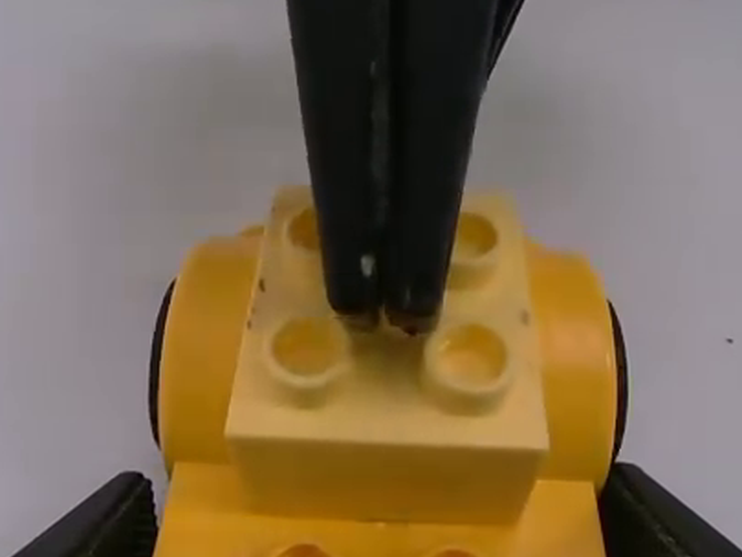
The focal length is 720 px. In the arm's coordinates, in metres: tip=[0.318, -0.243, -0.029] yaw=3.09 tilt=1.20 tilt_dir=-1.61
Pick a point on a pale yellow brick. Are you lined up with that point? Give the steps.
Pale yellow brick: pixel (381, 449)
Spot straight below the gripper: (374, 510)
Gap right in the image ≈ 0.001 m
Gap up in the image ≈ -0.004 m
Image right, in the arm's axes = (cos(yaw), sin(yaw)) = (cos(3.09), sin(3.09)) = (-0.999, 0.052)
Image up, in the arm's axes = (-sin(yaw), cos(yaw)) = (-0.052, -0.999)
Move = gap right × image right + gap up × image up = 0.001 × (-0.999, 0.052) + (-0.004) × (-0.052, -0.999) = (-0.001, 0.004) m
New position = tip + move = (0.318, -0.243) + (-0.001, 0.004) = (0.317, -0.239) m
Length of the move = √((-0.001)² + 0.004²) = 0.004 m
Lined up (within 0.02 m)? 0.004 < 0.02, so yes
